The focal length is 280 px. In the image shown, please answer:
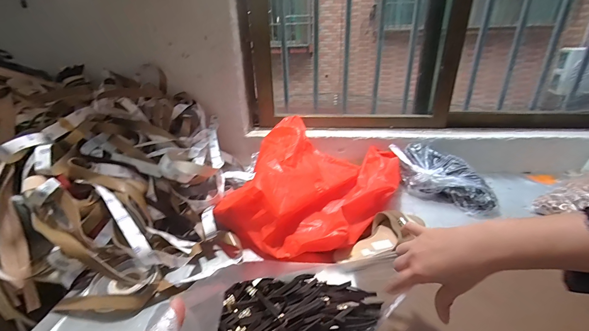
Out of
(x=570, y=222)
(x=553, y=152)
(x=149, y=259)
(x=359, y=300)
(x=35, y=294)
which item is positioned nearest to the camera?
(x=570, y=222)

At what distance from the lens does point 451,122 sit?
0.899 meters

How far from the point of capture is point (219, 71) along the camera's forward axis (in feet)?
2.804

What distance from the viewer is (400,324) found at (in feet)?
1.448

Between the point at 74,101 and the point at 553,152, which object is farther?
the point at 553,152

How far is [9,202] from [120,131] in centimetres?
25.3

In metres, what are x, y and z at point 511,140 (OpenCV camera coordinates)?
(0.640, -0.074, 0.830)

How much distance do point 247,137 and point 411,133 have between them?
531mm

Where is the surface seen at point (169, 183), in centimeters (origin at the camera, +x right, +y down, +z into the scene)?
(-27.4, 3.9, 61.4)

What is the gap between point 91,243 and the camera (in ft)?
1.759

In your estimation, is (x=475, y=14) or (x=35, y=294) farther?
(x=475, y=14)

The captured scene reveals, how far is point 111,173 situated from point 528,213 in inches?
38.08

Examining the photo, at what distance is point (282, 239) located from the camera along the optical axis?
59.6 centimetres

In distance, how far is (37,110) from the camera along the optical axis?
0.663 metres

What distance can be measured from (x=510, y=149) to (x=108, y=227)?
108.1 centimetres

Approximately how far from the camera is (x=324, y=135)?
35.86 inches

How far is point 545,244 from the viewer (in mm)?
277

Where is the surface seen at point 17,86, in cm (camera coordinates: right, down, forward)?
(-67.8, -19.2, 68.7)

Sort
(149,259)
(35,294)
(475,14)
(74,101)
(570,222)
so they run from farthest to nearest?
(475,14) → (74,101) → (35,294) → (149,259) → (570,222)

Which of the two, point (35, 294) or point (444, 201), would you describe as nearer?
point (35, 294)

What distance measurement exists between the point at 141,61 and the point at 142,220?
1.805 feet

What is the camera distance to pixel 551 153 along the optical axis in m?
0.837

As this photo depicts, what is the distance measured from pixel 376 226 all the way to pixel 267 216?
0.248 m
